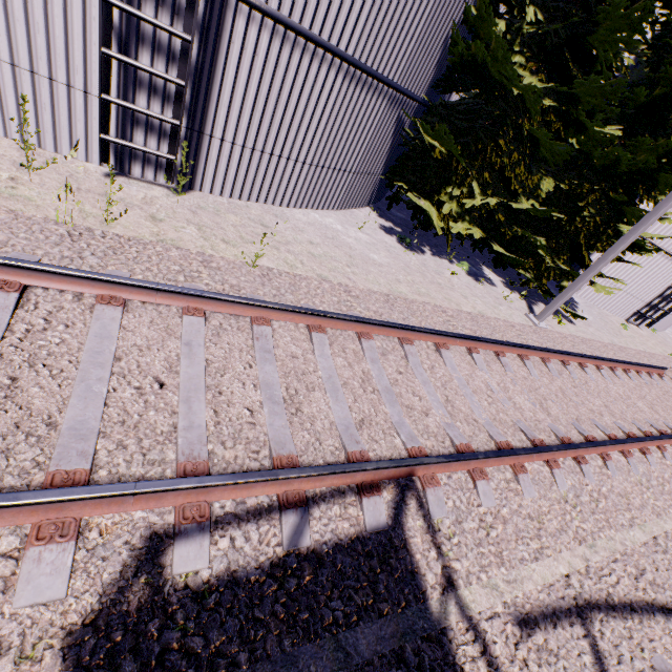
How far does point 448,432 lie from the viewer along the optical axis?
4215mm

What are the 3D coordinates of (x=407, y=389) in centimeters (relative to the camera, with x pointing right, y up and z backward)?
(97, -72, -454)

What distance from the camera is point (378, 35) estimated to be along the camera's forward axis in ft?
18.9

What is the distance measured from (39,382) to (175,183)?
4.45 meters

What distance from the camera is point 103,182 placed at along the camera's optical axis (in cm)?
504

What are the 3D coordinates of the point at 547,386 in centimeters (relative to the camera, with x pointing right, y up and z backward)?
(403, -97, -641)

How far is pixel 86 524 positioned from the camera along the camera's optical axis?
2.14 meters

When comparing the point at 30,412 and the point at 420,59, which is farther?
the point at 420,59

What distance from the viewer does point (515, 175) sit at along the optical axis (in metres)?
8.34

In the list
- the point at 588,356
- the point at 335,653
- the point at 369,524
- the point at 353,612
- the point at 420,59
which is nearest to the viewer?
the point at 335,653

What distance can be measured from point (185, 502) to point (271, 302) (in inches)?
93.0

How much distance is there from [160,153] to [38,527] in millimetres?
5089

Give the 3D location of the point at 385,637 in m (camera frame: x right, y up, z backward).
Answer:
(0.38, -2.30, -2.56)

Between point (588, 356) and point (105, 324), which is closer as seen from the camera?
point (105, 324)

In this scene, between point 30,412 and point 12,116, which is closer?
point 30,412

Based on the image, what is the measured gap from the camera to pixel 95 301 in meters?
3.33

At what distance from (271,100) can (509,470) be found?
660 centimetres

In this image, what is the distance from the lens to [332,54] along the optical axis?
5.50m

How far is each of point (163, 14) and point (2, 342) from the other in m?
4.50

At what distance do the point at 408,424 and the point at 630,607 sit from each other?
9.85 feet

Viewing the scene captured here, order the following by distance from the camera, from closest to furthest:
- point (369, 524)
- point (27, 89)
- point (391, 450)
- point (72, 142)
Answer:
1. point (369, 524)
2. point (391, 450)
3. point (27, 89)
4. point (72, 142)

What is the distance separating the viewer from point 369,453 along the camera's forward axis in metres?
3.48

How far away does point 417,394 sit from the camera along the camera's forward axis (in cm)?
455
